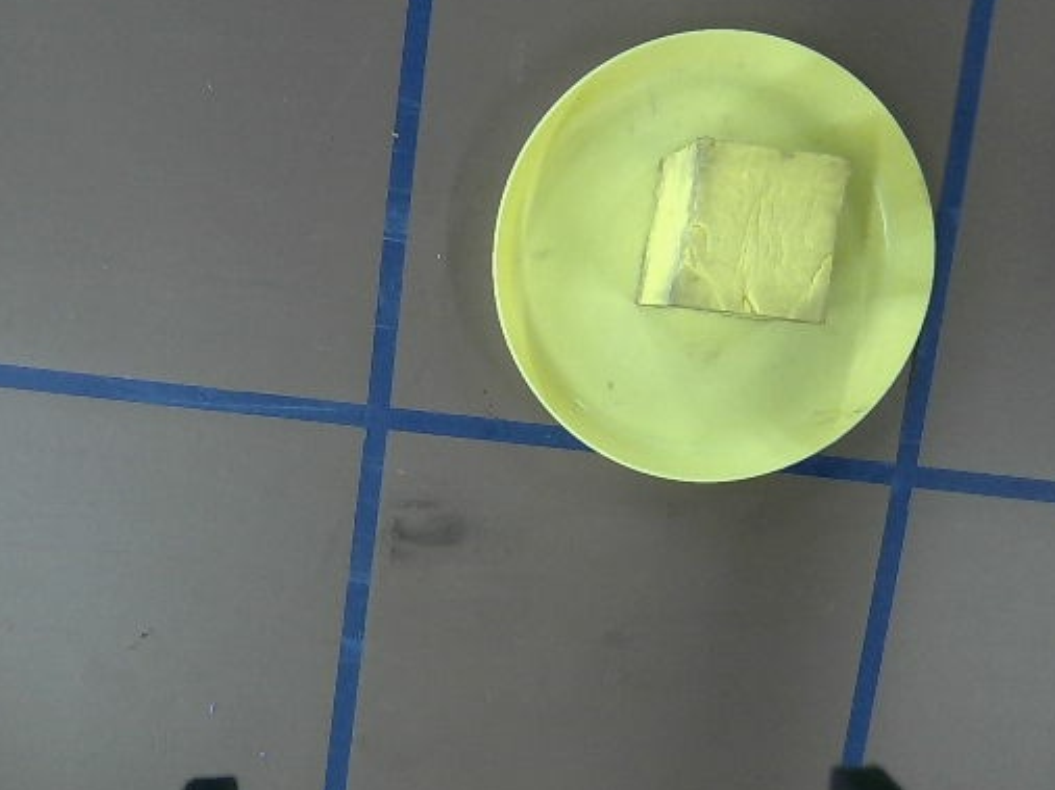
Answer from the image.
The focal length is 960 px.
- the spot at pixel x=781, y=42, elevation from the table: 0.6 inches
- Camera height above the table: 16.5 inches
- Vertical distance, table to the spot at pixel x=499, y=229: 0.6 inches
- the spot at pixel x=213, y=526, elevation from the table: 0.0 inches
